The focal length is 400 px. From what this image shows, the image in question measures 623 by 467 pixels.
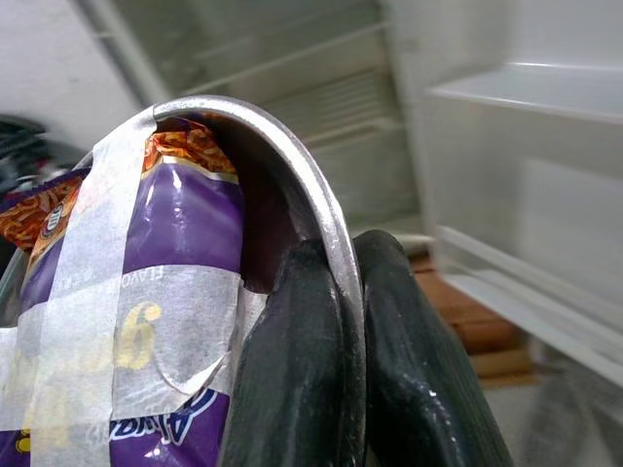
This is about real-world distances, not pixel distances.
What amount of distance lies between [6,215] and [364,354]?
14.0cm

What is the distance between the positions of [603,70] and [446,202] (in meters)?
0.237

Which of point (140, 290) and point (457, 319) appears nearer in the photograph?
point (140, 290)

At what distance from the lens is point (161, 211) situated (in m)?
0.101

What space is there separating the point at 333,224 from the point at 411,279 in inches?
0.77

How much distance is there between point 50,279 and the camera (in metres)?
0.117

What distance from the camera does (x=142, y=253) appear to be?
0.323 ft

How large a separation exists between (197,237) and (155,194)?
1.8 cm

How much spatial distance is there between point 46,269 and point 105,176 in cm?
3.4

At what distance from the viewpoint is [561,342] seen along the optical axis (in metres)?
0.485

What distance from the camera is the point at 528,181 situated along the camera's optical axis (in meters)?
0.462

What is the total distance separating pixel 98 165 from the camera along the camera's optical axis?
0.131 m

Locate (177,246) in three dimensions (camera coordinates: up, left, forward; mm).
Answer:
(-4, 33, 97)

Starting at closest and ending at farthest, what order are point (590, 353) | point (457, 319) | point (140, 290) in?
1. point (140, 290)
2. point (590, 353)
3. point (457, 319)

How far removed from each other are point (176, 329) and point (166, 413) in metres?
0.018

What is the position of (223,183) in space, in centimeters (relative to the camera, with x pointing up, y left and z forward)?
(1.3, 2.5, 11.1)

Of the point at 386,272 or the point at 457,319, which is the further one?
the point at 457,319

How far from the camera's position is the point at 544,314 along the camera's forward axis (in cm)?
50.6

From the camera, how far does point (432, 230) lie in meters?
0.564

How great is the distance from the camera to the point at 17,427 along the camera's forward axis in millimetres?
103

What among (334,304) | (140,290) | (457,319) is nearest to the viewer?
(334,304)

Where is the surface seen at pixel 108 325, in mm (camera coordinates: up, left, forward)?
(-24, 50, 96)
